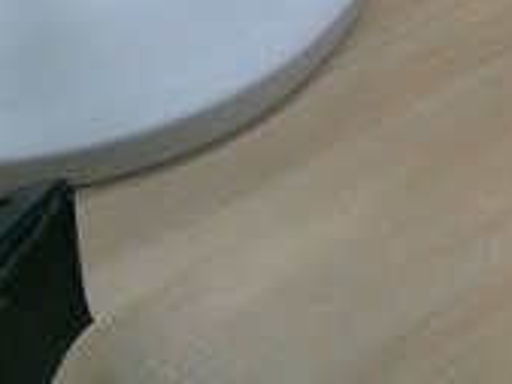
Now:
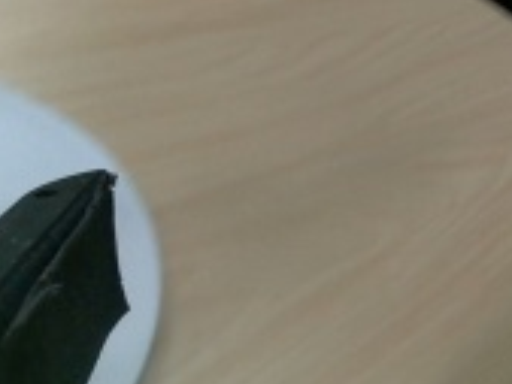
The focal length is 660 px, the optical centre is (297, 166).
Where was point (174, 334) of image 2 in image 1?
out of view
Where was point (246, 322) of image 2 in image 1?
out of view
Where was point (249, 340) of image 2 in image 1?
out of view
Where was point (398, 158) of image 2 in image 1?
out of view
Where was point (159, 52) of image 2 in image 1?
out of view
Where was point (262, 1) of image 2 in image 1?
out of view
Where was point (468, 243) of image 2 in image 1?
out of view
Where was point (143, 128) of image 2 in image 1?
out of view
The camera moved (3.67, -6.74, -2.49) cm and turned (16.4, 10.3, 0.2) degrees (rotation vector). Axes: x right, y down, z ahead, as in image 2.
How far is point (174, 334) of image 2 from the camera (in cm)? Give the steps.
Match in image 1: out of view, so can't triangulate
Depth by eye ≈ 23.2 cm
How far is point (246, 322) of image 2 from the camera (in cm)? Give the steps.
Match in image 1: out of view, so can't triangulate
Depth by eye ≈ 24.5 cm
